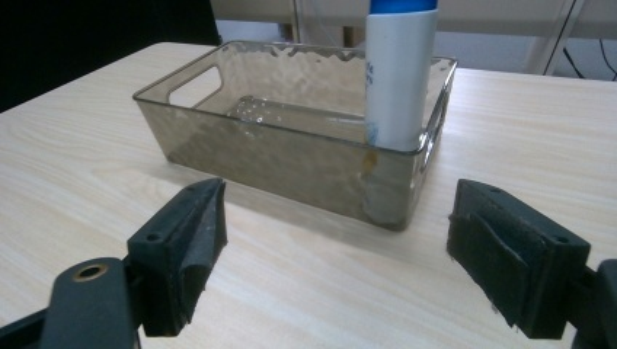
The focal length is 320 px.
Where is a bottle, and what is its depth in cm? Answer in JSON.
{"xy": [402, 19], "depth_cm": 14.8}
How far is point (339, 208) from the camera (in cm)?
25.2
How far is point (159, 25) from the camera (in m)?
1.398
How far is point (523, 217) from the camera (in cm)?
7.2
